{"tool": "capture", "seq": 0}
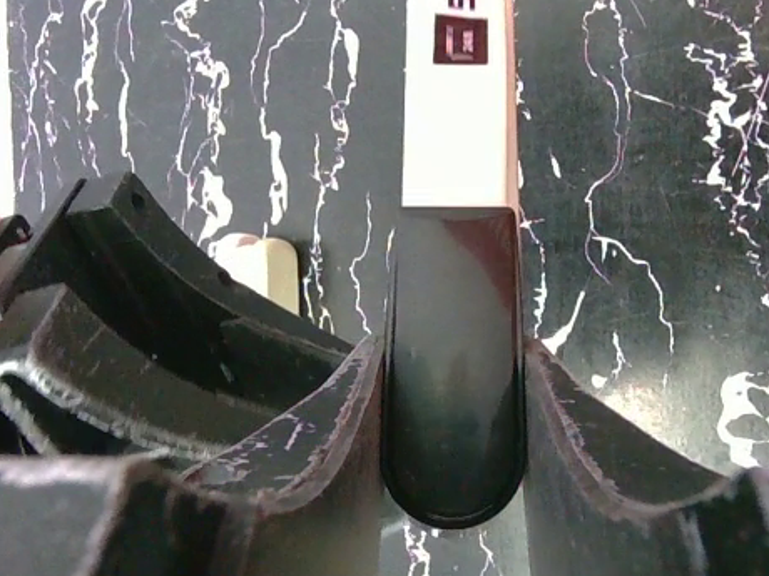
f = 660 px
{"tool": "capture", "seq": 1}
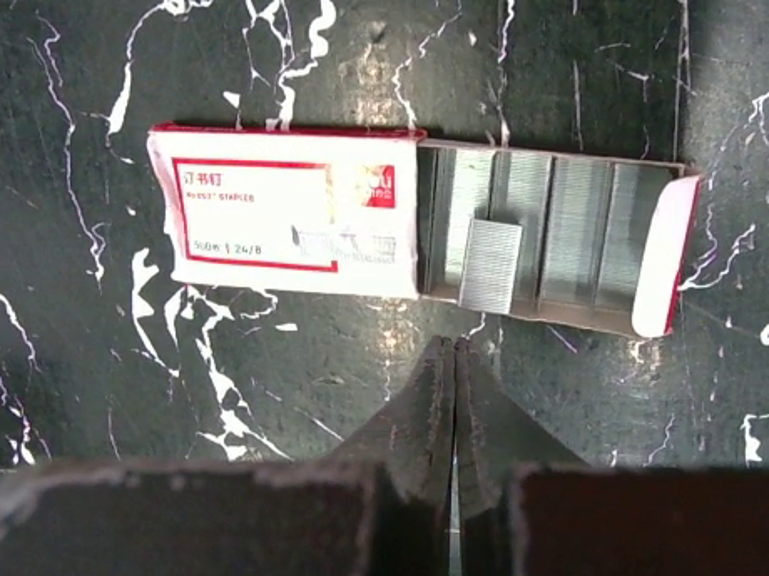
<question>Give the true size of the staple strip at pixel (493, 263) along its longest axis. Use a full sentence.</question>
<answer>At its longest, the staple strip at pixel (493, 263) measures roughly 2.1 cm.</answer>
